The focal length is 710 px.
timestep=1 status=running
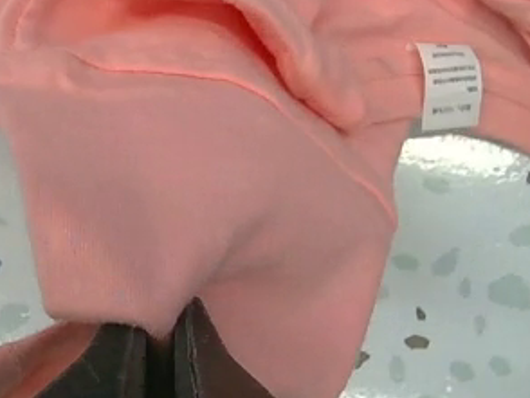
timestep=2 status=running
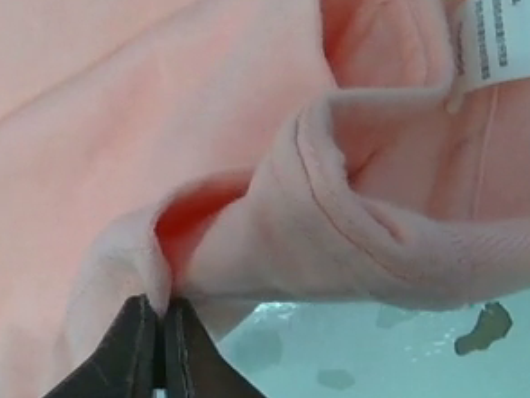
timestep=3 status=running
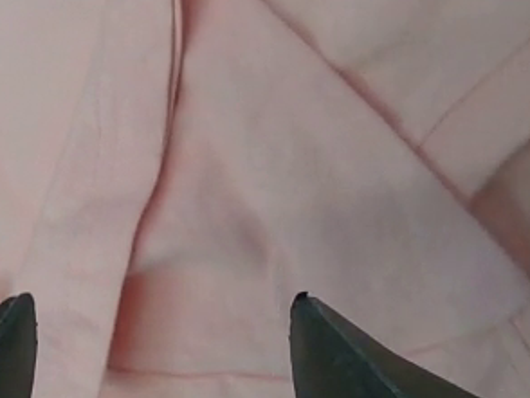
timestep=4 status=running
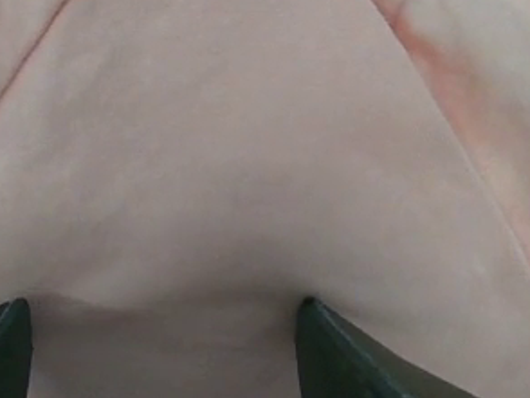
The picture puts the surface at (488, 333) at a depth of 15.9 centimeters.
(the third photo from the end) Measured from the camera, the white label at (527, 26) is 18.2 centimeters away.
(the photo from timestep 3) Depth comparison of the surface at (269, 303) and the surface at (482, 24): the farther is the surface at (269, 303).
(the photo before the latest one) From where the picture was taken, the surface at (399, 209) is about 20.9 centimeters away.
